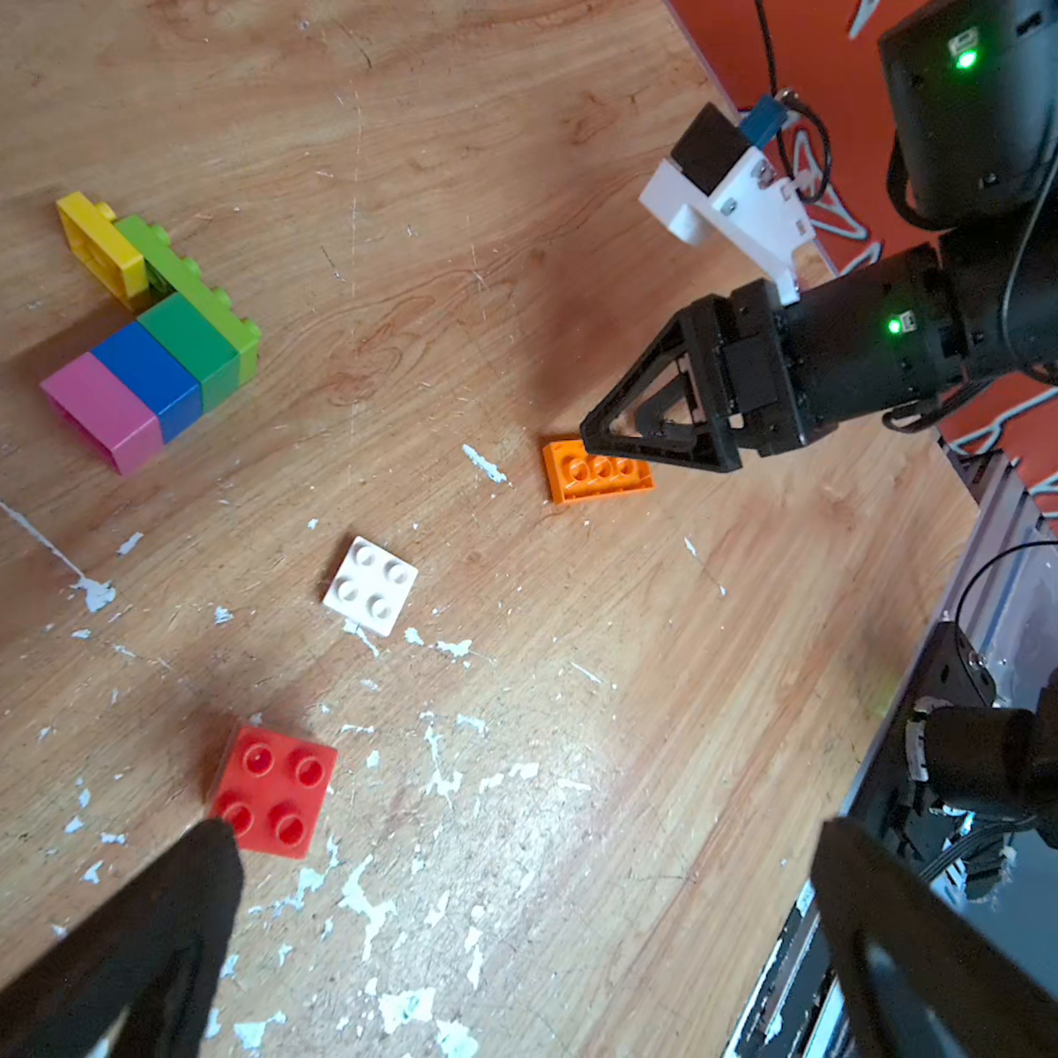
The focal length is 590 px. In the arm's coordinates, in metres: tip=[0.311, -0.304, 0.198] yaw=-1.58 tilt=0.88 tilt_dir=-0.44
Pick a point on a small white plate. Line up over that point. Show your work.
Small white plate: at (369, 587)
Spot straight below the gripper: (332, 765)
Offset right in the image ~ 0.007 m
Offset up in the image ~ 0.069 m
Image right, in the arm's axes = (cos(yaw), sin(yaw)) = (cos(-1.58), sin(-1.58)) = (-0.009, -1.000)
Image up, in the arm's axes = (-sin(yaw), cos(yaw)) = (1.000, -0.009)
Move = offset right * image right + offset up * image up = 0.007 * (-0.009, -1.000) + 0.069 * (1.000, -0.009) = (0.069, -0.008) m
Target = tip + move = (0.311, -0.304) + (0.069, -0.008) = (0.380, -0.312) m
Length of the move = sqrt(0.069**2 + (-0.008)**2) = 0.069 m
Lined up already (within 0.02 m)? 0.069 >= 0.02, so no
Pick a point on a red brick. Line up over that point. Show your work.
Red brick: at (274, 790)
Spot straight below the gripper: (332, 765)
Offset right in the image ~ -0.027 m
Offset up in the image ~ -0.002 m
Image right, in the arm's axes = (cos(yaw), sin(yaw)) = (cos(-1.58), sin(-1.58)) = (-0.009, -1.000)
Image up, in the arm's axes = (-sin(yaw), cos(yaw)) = (1.000, -0.009)
Move = offset right * image right + offset up * image up = -0.027 * (-0.009, -1.000) + (-0.002) * (1.000, -0.009) = (-0.002, 0.027) m
Target = tip + move = (0.311, -0.304) + (-0.002, 0.027) = (0.309, -0.277) m
Length of the move = sqrt((-0.002)**2 + 0.027**2) = 0.027 m
Lined up already (within 0.02 m)? 0.027 >= 0.02, so no
